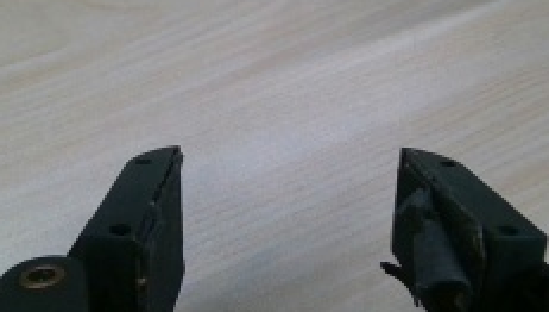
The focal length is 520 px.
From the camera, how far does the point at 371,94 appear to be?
17.2cm

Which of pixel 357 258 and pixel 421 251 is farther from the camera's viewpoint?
pixel 357 258

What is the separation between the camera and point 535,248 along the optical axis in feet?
0.239

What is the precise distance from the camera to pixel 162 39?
0.175 m

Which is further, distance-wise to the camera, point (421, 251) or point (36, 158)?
point (36, 158)

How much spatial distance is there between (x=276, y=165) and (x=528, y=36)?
110 millimetres

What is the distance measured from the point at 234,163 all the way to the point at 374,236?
0.045 metres

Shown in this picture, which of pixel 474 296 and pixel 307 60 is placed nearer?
pixel 474 296

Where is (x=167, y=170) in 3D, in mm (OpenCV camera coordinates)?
(-19, 3, 93)

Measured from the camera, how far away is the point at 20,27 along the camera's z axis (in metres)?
0.171

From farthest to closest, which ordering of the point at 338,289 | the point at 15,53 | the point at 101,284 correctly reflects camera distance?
1. the point at 15,53
2. the point at 338,289
3. the point at 101,284

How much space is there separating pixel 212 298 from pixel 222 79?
7.2 centimetres

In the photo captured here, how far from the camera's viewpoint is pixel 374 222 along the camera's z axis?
0.484 ft

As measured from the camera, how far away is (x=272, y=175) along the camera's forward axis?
15.2cm

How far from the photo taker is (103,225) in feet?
0.241

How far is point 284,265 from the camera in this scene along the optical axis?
13.8cm

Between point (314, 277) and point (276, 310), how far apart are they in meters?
0.014

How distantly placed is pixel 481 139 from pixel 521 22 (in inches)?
2.32

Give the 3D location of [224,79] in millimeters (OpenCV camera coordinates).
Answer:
(-16, -25, 168)

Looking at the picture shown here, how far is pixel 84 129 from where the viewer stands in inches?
6.03

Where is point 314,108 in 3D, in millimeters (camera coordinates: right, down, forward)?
(13, -15, 166)

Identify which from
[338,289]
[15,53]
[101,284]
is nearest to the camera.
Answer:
[101,284]

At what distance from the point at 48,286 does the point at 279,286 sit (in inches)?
3.14
